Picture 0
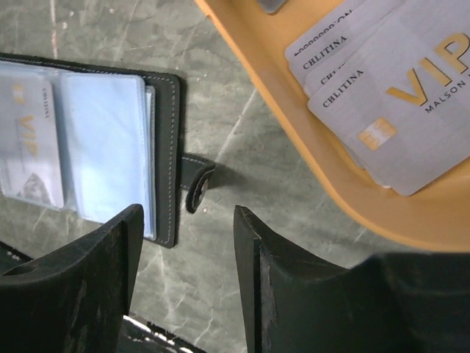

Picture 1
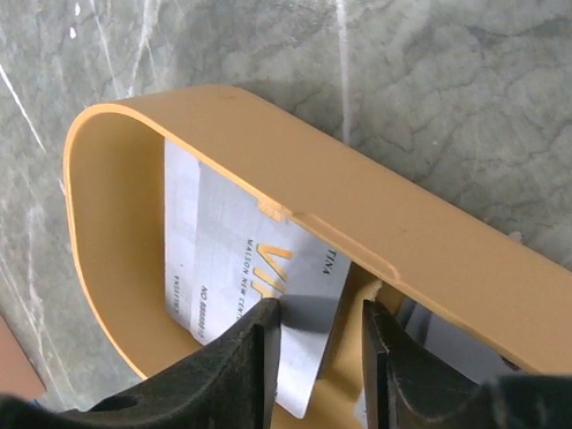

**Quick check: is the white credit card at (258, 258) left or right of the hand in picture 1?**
Left.

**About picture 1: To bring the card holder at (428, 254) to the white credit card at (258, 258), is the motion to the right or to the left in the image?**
Left.

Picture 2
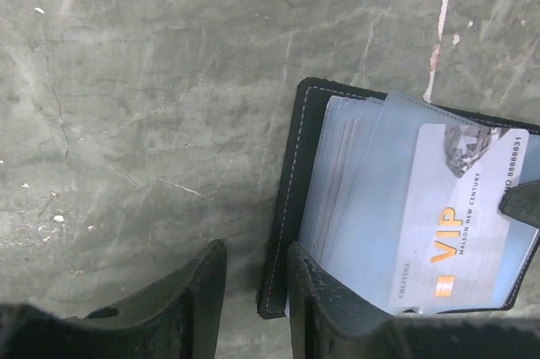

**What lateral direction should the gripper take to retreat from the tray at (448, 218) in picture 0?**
Left.

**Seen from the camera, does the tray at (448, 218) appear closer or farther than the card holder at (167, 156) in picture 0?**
Closer.

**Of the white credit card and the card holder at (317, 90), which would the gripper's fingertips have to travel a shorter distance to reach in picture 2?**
The card holder.

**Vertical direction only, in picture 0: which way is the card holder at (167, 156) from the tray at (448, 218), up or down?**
Up.

